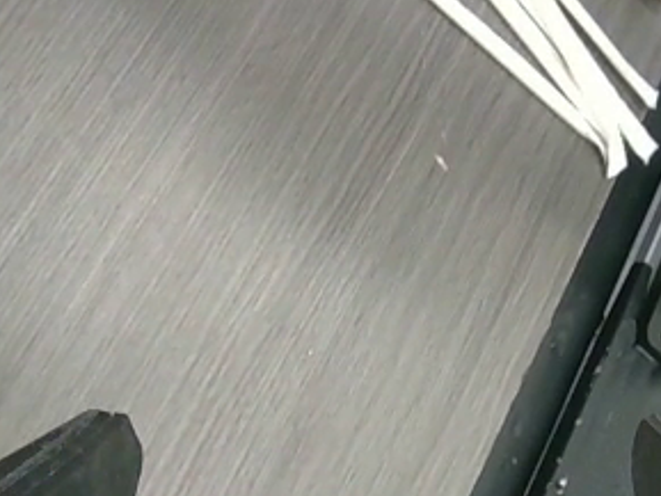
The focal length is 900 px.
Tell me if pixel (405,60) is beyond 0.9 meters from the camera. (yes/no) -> no
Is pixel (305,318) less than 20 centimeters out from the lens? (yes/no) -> no
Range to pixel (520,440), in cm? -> 44.7 centimeters
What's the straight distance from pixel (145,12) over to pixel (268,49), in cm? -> 5.2 centimeters
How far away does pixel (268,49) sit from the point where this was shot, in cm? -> 37.8 centimeters
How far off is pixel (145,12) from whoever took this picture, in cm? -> 35.4 centimeters
